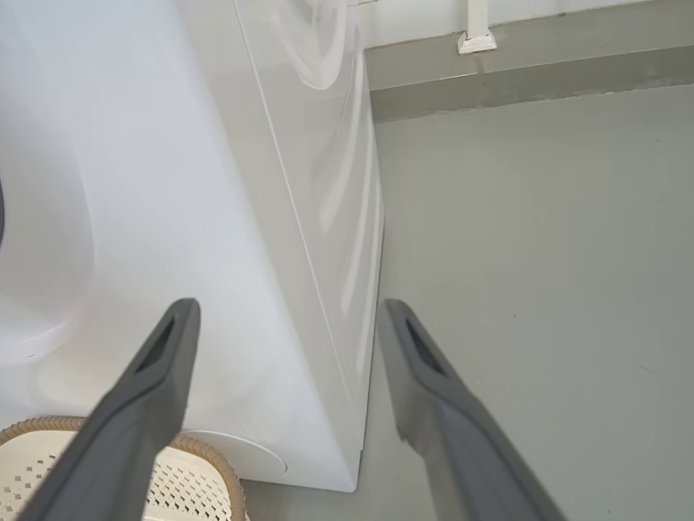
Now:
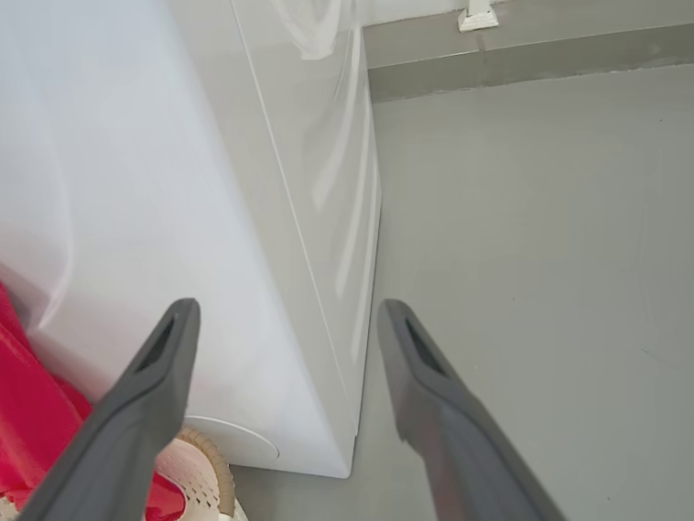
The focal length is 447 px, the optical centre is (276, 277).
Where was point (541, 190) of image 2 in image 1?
[540, 209]
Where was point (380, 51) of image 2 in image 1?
[382, 73]
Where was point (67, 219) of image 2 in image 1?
[92, 245]
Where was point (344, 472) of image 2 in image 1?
[350, 486]
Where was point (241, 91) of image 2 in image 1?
[256, 130]
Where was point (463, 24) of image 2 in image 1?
[463, 47]
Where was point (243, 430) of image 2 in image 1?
[253, 445]
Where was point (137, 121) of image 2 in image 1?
[163, 160]
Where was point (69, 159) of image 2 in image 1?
[98, 192]
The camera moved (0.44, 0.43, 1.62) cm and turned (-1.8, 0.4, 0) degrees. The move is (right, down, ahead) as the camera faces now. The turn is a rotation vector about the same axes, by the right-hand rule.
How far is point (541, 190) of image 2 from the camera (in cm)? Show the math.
In image 1: (540, 209)
Lens distortion: small
Without the rotation = (540, 209) rotated by (1.8, -0.4, 0) degrees = (537, 195)
Disparity in y = 195 − 190 = 5 px, too small to triangulate
Depth ≈ 66.7 cm
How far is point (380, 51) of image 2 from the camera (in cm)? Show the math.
In image 1: (382, 73)
Lens distortion: small
Without the rotation = (382, 73) rotated by (1.8, -0.4, 0) degrees = (380, 56)
Disparity in y = 56 − 51 = 5 px, too small to triangulate
Depth ≈ 100.6 cm
